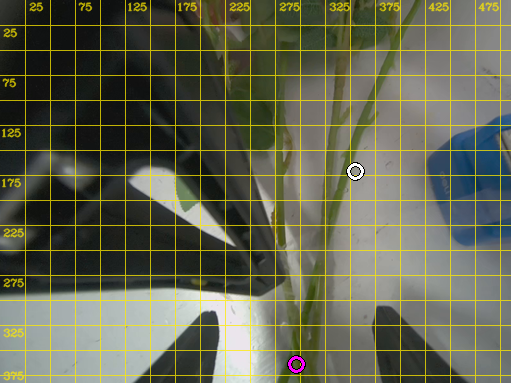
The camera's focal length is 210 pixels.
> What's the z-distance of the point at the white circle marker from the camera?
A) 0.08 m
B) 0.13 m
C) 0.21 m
B
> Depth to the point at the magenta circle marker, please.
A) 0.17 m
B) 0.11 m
B
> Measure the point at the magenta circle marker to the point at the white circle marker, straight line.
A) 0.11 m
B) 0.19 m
A
